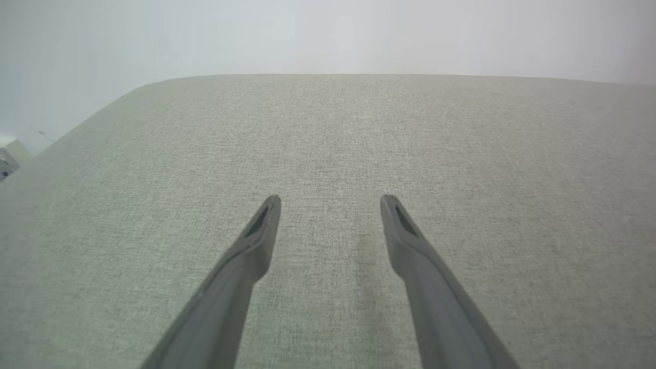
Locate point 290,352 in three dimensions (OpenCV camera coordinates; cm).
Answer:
(-2.0, 7.9, 12.4)

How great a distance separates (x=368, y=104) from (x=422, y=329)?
25.7 cm

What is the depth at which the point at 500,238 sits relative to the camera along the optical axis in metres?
0.160

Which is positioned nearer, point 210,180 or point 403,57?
point 210,180

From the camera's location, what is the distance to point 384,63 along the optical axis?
538 mm

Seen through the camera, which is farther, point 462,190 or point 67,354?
point 462,190

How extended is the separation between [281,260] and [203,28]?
0.569 metres

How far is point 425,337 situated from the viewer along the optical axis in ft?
0.219

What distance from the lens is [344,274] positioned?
0.483ft

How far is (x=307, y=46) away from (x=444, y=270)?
1.869 feet

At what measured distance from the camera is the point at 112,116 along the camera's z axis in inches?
12.06

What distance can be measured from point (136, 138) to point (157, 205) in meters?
0.121

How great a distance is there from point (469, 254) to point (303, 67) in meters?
0.529

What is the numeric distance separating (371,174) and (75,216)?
232mm

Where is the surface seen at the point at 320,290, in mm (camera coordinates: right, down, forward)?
(-5, 53, 142)

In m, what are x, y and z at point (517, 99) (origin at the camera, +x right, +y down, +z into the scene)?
(0.233, -0.122, 0.298)

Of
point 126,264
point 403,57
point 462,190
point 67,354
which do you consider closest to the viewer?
point 67,354

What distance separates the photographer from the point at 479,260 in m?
0.151

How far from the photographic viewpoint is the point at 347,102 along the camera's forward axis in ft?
0.941

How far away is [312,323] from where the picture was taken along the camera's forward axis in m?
0.132

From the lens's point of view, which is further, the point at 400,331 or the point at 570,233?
the point at 570,233

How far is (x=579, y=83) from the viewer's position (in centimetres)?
35.5

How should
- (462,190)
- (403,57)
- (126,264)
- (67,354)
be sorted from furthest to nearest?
1. (403,57)
2. (462,190)
3. (126,264)
4. (67,354)
